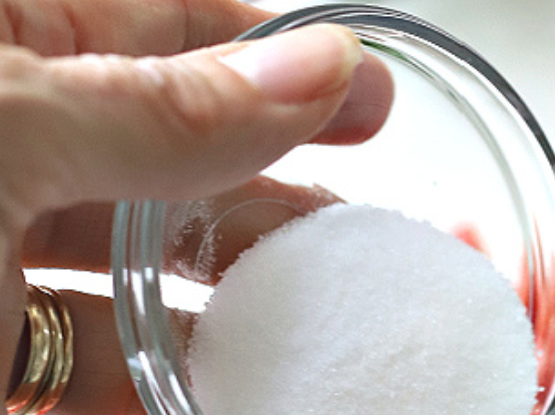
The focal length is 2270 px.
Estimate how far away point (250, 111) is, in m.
0.296
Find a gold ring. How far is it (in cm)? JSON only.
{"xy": [44, 355], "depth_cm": 33.6}
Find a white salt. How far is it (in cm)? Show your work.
Position in the image: (364, 363)
Endpoints: (193, 334), (535, 392)
Apparent size = sqrt((535 - 193)**2 + (392 - 334)**2) = 347 px
Actual size ~ 4.9 cm
Distance = focal length * actual size / apparent size = 2270 * 4.9 / 347 = 32.1 cm
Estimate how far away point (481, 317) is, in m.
0.327
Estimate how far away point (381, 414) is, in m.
0.319
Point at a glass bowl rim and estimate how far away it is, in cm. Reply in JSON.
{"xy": [155, 315], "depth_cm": 30.5}
